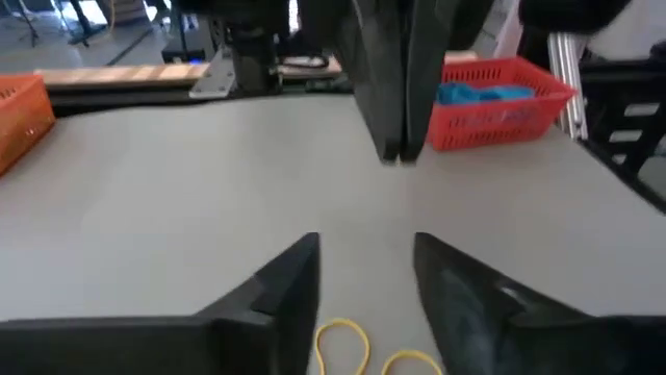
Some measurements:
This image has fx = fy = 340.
Relative to the end effector, the red basket at (503,121) falls on the right.
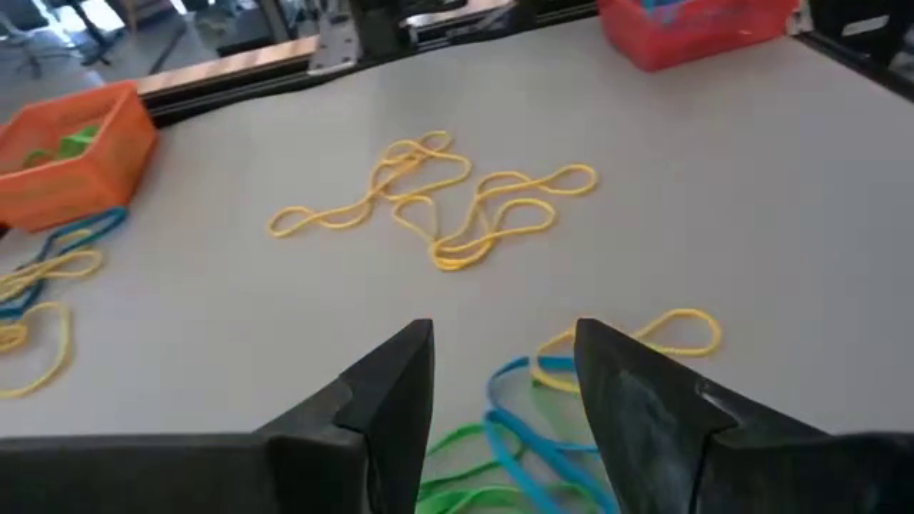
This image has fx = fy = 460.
Relative to the end effector, the red basket at (690,29) falls on the right.
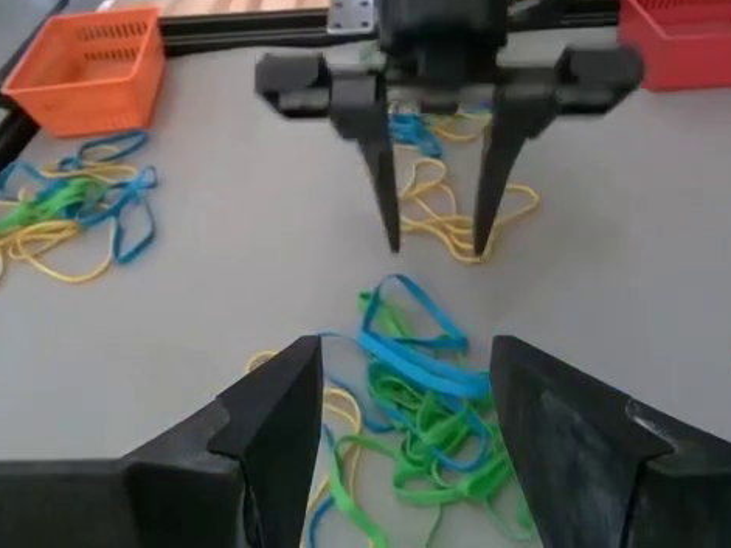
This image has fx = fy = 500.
Relative to the end effector, the orange basket at (87,90) falls on the left.
